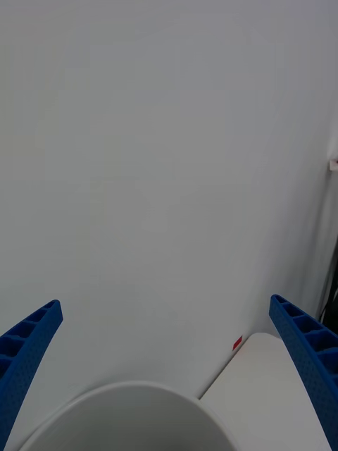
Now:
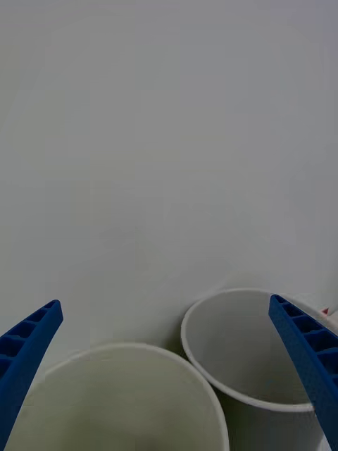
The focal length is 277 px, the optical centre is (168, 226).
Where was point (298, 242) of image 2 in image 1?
[202, 291]
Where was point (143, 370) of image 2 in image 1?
out of view
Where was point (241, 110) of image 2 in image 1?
[71, 127]
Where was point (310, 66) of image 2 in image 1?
[190, 55]
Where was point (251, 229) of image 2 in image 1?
[126, 301]
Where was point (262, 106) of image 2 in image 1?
[115, 116]
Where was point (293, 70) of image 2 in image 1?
[163, 60]
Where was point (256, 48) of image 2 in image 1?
[85, 14]
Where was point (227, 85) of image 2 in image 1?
[29, 81]
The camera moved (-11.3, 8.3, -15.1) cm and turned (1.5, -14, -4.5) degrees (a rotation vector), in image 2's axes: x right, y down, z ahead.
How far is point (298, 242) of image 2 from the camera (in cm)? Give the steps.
Match in image 1: (202, 291)
Lens distortion: small
Without the rotation = (202, 291) rotated by (-1.5, 14, 4.5) degrees = (269, 308)
Disparity in y = 308 - 242 = 66 px
Pixels from centre = 308 - 226 = 82 px
Depth = (focal length · move down - pixels from centre · move ahead) / disparity = (277 · 8.3 - 82 · (-15.1)) / 66 = (2299.1 - (-1238.2)) / 66 = 3537.3 / 66 = 53.6 cm
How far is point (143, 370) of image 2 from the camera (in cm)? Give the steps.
Match in image 1: out of view, so can't triangulate
Depth by eye ≈ 33.4 cm
